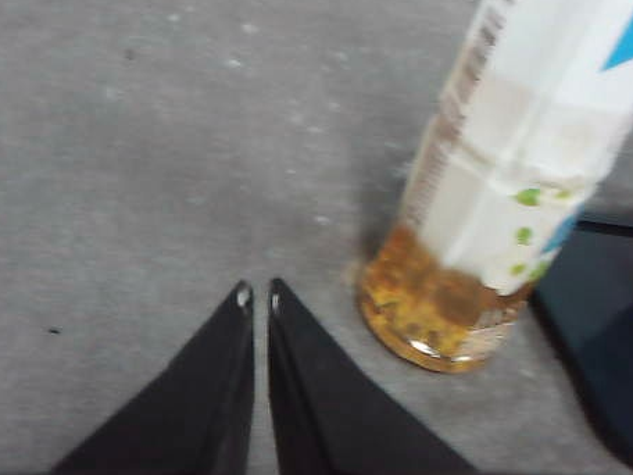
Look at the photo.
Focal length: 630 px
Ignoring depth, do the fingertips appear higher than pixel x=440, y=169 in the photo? No
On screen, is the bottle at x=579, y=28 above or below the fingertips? Above
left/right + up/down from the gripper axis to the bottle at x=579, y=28 Right 0.092 meters, up 0.039 meters
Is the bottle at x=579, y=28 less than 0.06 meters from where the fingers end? No
